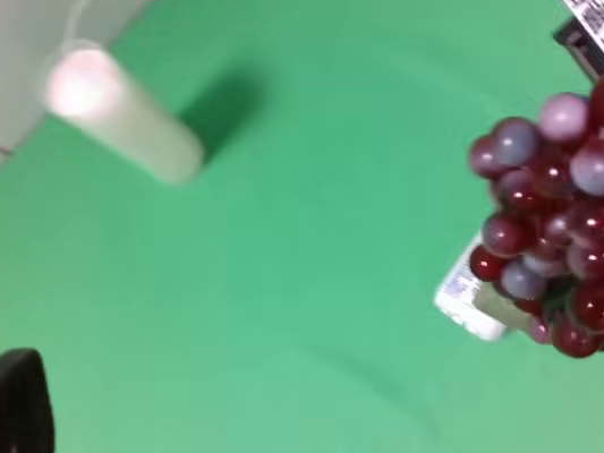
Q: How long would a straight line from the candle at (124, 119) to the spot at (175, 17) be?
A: approximately 16.4 cm
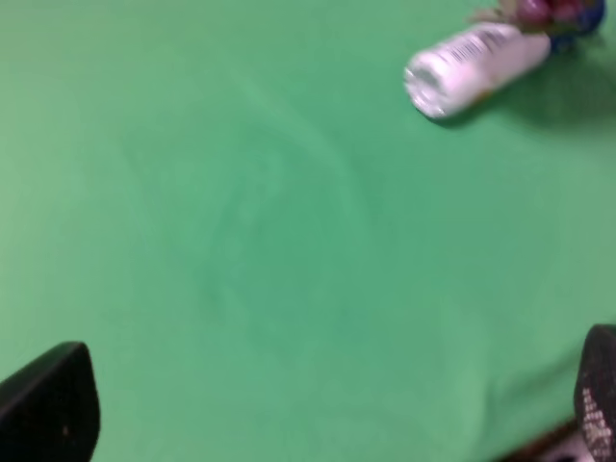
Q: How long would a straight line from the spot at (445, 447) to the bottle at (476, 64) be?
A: approximately 25.6 cm
